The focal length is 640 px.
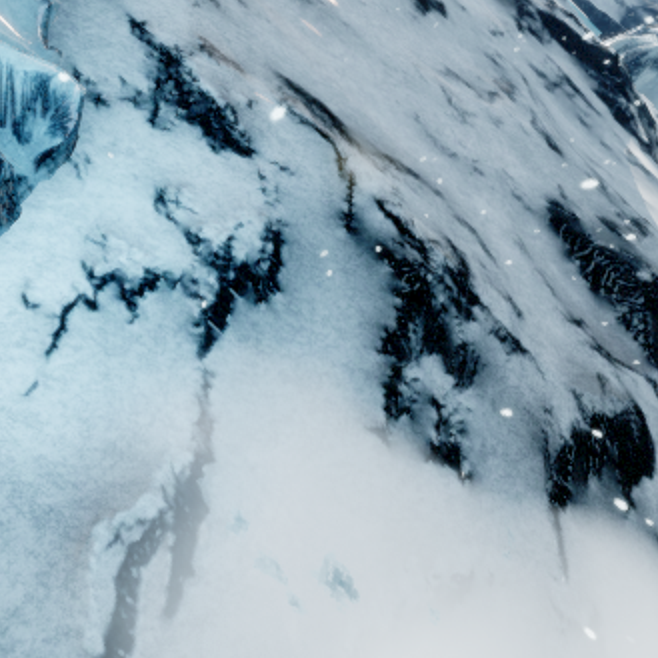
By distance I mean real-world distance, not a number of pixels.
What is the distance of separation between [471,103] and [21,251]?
8.74m

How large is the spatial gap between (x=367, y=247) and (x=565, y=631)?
342 centimetres

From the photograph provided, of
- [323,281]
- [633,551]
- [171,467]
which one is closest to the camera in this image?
[171,467]

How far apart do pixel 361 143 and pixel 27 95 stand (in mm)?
3867

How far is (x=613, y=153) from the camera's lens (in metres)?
16.3

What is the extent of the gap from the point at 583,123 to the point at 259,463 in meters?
15.2

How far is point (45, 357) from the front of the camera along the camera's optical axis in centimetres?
336

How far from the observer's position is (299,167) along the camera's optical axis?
5.68 m

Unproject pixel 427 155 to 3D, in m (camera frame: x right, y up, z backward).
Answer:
(1.26, 2.30, -8.32)

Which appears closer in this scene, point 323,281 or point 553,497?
point 323,281

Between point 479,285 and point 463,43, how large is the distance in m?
8.58

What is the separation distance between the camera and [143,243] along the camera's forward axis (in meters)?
4.15

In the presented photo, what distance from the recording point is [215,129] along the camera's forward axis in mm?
5138

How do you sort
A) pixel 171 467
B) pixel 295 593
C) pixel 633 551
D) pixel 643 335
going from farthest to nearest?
pixel 643 335, pixel 633 551, pixel 295 593, pixel 171 467

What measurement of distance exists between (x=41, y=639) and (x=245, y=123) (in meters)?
4.13

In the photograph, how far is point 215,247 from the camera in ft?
14.9

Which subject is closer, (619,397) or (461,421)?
(461,421)

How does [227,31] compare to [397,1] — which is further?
[397,1]

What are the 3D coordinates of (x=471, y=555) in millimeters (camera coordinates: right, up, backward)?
(1029, -1645, -4972)

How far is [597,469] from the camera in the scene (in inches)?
262

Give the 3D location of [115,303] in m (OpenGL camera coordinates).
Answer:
(-1.31, 0.17, -3.81)

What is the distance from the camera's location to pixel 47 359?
11.0ft

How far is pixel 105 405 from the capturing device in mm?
3485
